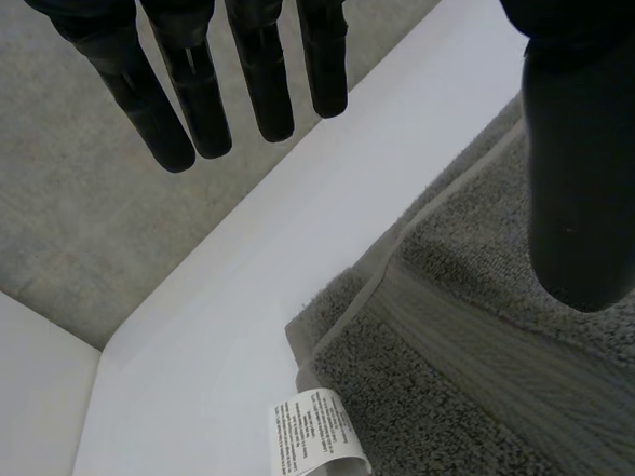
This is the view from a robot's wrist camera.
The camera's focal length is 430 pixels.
Q1. Can you see whether the surface at (311, 328) or the surface at (237, 79) is farther from the camera?
A1. the surface at (237, 79)

Q2. Can you tell how far the surface at (302, 338) is from the camera (cm)? A rough figure will do. Write numbers in words.
A2. thirty centimetres

Q3. For this image, determine the depth of the surface at (203, 223). Measure in cm. A rough figure will do. Write numbers in words.
A3. sixty-seven centimetres

Q4. From the viewpoint of this shot, is the surface at (10, 437) under 90 centimetres away?
A4. yes

Q5. What's the distance from my viewpoint to the surface at (110, 230) (cm)? A rough figure will do. Write numbers in words.
A5. sixty-three centimetres

Q6. I'd like to know the distance between the surface at (203, 223) and the surface at (355, 30). Measure in cm. A rough figure will do. Write numbers in words.
A6. thirty-nine centimetres

